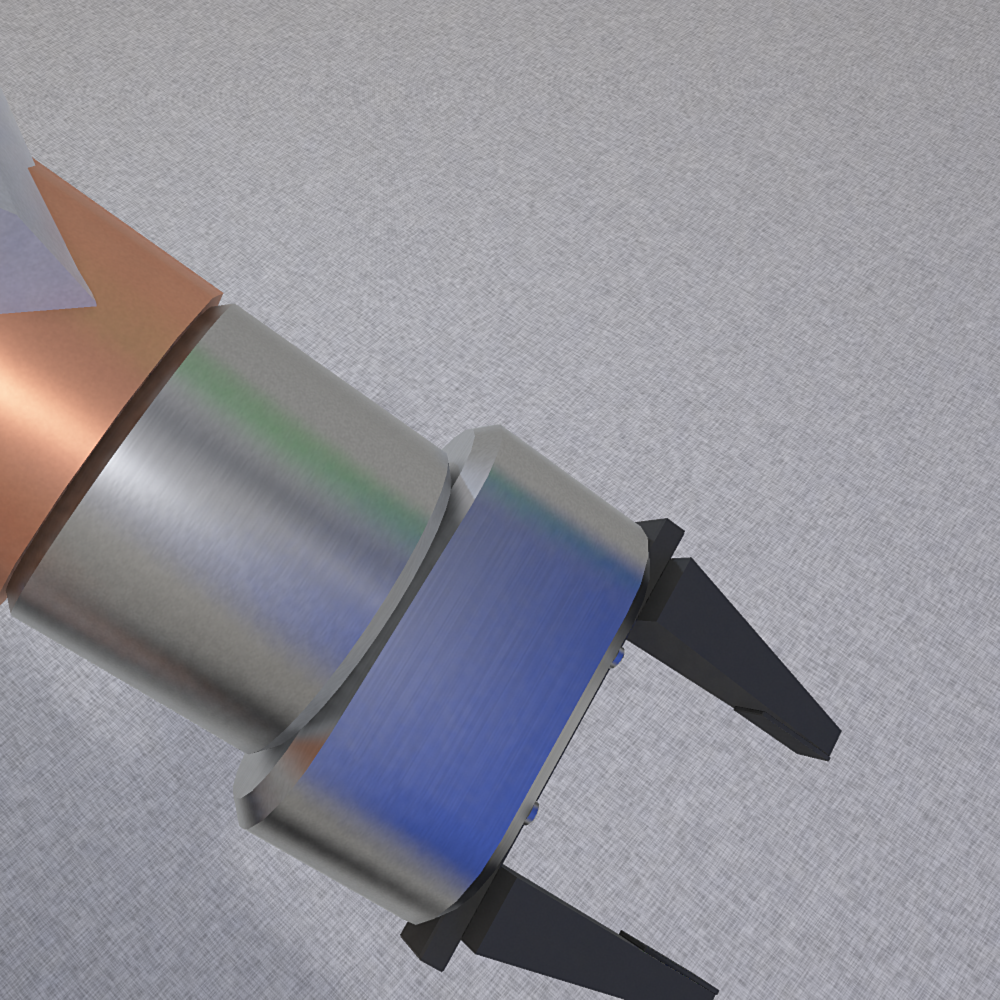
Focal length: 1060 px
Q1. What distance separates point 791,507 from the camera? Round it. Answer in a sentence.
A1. That's 116cm.

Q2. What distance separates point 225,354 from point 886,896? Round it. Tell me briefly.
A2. Around 94cm.

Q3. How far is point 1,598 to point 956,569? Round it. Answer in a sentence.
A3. My estimate is 109cm.

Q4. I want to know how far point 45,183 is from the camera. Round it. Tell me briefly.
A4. Roughly 18cm.

